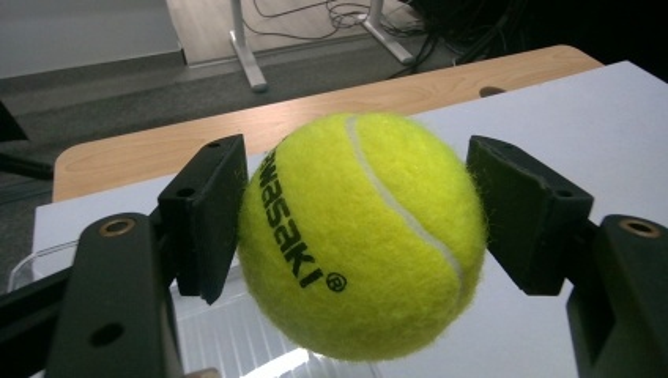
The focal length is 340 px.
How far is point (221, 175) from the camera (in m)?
0.089
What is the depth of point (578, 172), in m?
0.372
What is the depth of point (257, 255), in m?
0.090
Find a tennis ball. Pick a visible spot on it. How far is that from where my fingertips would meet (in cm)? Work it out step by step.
Where the fingertips would meet: at (348, 174), depth: about 10.8 cm
Tennis ball: at (363, 237), depth: about 7.8 cm
Forward = object depth - fingertip depth = 7.8 - 10.8 = -3.0 cm
Right of the fingertips: about 0.2 cm
Down from the fingertips: about 1.6 cm
Total distance = sqrt(forward^2 + right^2 + down^2) = sqrt((-3.0)^2 + 0.2^2 + 1.6^2) = 3.4 cm
